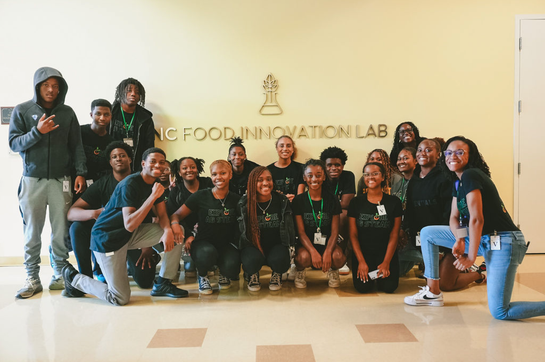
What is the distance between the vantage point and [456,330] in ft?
8.38

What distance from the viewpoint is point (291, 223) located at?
11.8 ft

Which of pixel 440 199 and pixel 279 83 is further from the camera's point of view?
pixel 279 83

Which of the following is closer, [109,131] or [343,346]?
[343,346]

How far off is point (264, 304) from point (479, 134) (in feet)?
11.1

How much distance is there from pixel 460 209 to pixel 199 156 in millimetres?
2984

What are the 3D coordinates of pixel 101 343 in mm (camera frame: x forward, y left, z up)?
(2436, 1027, -976)

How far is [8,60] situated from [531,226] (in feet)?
21.3

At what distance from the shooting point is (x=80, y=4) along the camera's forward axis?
4.74 metres

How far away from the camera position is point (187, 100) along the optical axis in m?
4.79

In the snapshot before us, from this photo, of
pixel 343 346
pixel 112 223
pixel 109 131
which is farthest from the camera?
pixel 109 131

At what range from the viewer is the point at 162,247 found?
3.43 meters

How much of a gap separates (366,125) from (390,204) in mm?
1554

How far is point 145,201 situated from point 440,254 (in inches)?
107

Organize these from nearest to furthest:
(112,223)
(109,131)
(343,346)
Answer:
(343,346) < (112,223) < (109,131)

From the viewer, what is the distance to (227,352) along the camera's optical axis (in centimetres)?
228

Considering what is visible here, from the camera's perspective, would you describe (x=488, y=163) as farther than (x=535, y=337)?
Yes

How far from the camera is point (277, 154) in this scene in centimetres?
483

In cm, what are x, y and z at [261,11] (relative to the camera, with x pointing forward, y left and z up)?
(475, 13, 199)

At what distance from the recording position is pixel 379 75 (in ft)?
15.7

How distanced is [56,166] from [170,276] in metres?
1.42

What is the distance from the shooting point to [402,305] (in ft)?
10.2

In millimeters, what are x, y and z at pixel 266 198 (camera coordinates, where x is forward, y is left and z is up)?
(3596, 54, -152)
